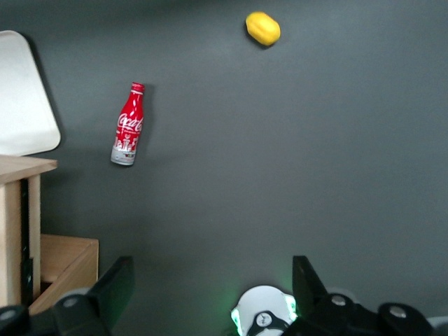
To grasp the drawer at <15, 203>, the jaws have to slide left.
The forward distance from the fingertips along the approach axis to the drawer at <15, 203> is twenty-seven centimetres.
